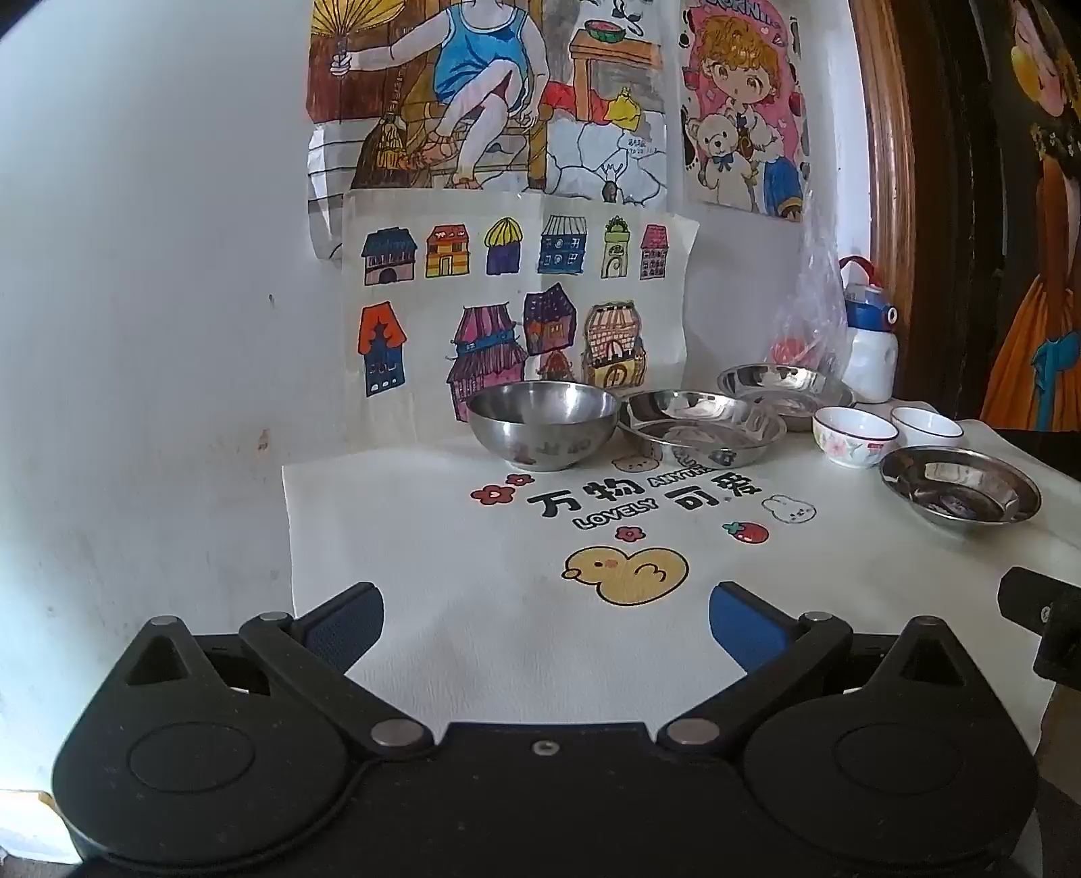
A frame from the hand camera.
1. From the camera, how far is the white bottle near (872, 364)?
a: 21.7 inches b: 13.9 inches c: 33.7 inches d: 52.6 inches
a
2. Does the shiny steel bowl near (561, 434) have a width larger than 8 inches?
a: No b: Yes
a
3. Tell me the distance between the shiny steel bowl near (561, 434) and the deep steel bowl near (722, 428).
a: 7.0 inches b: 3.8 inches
a
